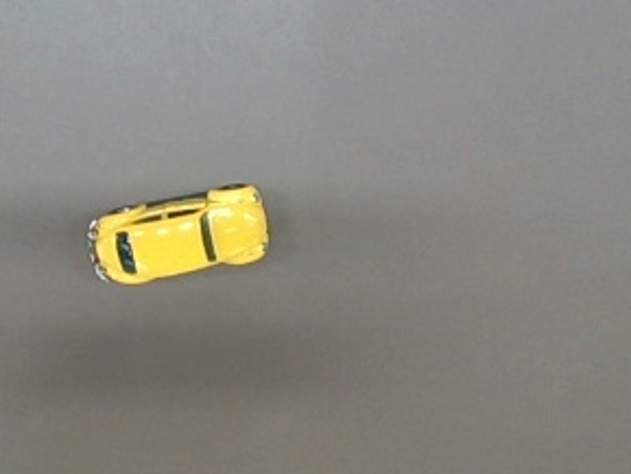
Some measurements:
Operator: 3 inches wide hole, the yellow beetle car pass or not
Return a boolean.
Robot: True
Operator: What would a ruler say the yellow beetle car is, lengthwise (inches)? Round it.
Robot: 4 inches.
